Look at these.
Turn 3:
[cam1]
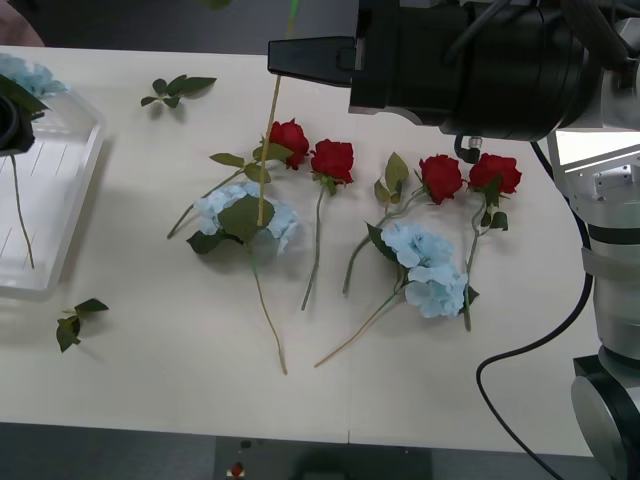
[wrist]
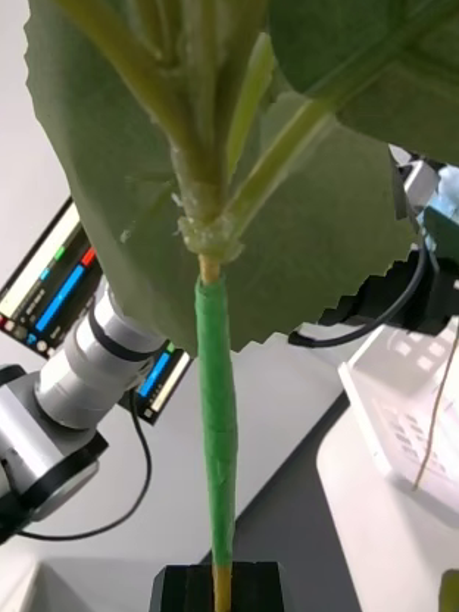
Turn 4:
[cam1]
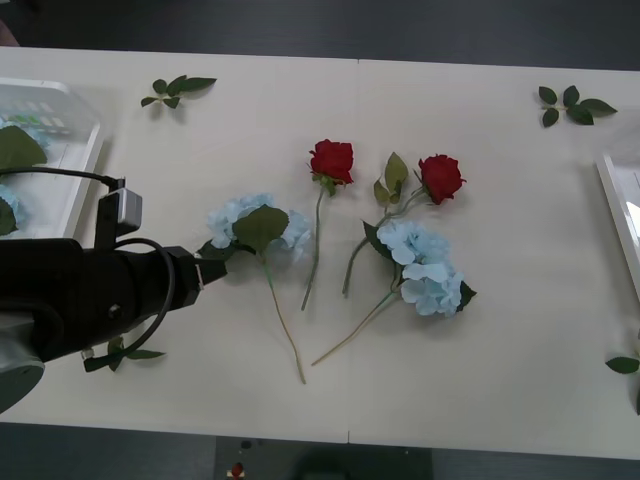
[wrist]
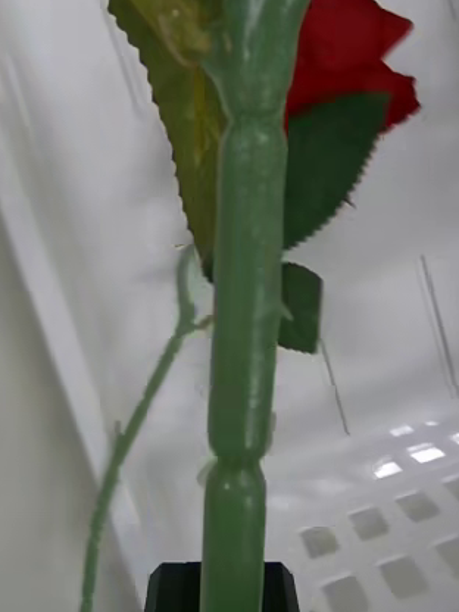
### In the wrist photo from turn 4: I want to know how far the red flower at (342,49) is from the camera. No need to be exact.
0.2 m.

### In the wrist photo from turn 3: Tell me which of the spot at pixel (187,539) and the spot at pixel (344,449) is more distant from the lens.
The spot at pixel (187,539).

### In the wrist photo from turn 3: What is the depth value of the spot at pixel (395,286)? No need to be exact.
0.4 m.

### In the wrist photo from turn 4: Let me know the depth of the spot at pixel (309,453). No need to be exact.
0.3 m.

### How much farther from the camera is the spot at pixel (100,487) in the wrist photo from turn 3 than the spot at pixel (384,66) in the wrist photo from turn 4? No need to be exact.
2.4 m.

